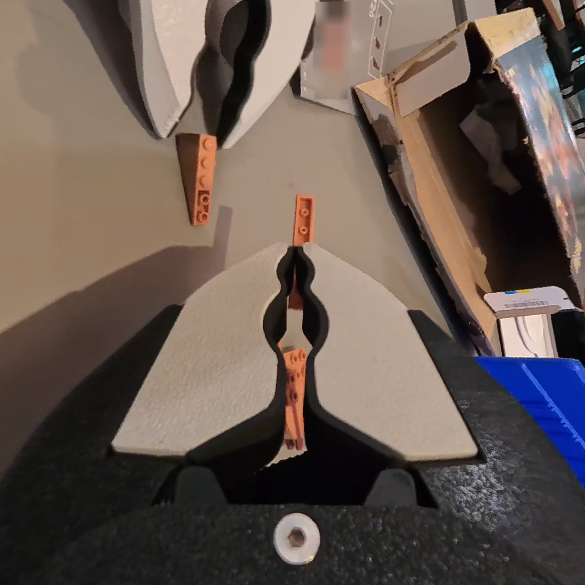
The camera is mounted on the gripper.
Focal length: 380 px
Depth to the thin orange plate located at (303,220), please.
About 0.150 m
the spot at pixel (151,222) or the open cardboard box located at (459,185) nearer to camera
The spot at pixel (151,222)
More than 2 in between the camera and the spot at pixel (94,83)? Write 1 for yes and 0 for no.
1
